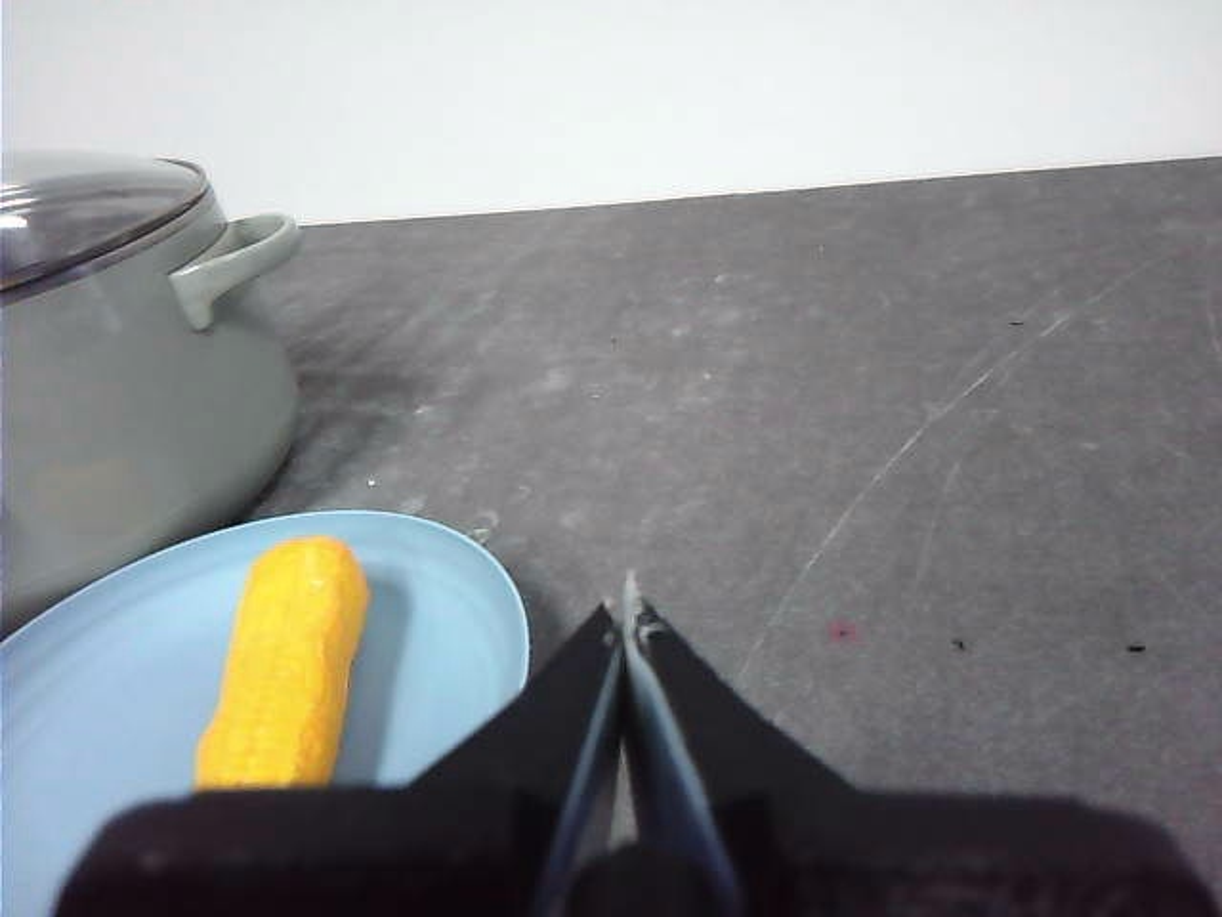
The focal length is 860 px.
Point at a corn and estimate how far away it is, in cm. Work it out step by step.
Position in the image: (291, 656)
Opposite edges: (226, 655), (351, 683)
Apparent size = √((351 - 226)² + (683 - 655)²) = 128 px
Real size ≈ 3.9 cm
Distance from the camera = focal length × real size / apparent size = 860 × 3.9 / 128 = 26.2 cm
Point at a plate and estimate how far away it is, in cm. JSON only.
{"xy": [438, 593], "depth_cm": 32.7}
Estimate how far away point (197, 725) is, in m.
0.291
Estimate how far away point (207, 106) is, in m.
0.785
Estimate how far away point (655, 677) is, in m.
0.101
